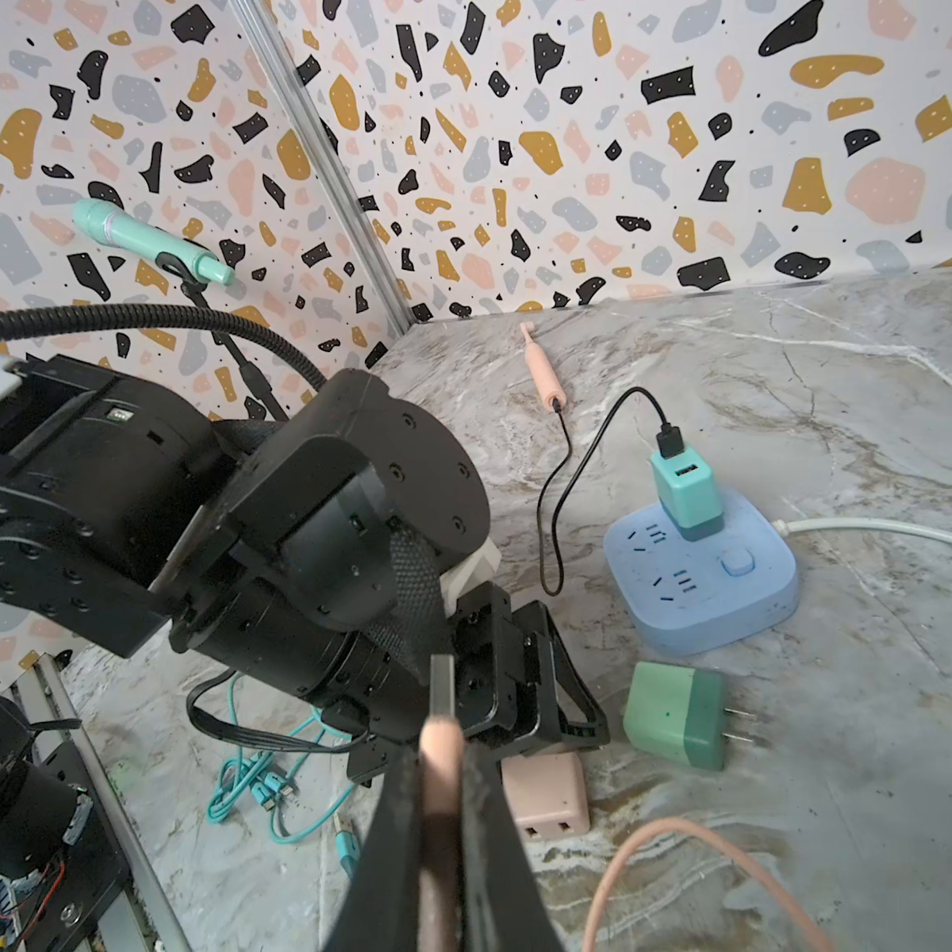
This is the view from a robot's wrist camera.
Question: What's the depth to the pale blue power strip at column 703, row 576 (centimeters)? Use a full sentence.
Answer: The pale blue power strip at column 703, row 576 is at a depth of 32.0 centimeters.

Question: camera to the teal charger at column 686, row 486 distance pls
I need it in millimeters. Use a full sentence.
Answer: From the lens, the teal charger at column 686, row 486 is about 316 millimeters away.

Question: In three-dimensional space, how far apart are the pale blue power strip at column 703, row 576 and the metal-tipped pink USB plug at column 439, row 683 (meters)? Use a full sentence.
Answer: The Euclidean distance from the pale blue power strip at column 703, row 576 to the metal-tipped pink USB plug at column 439, row 683 measures 0.264 meters.

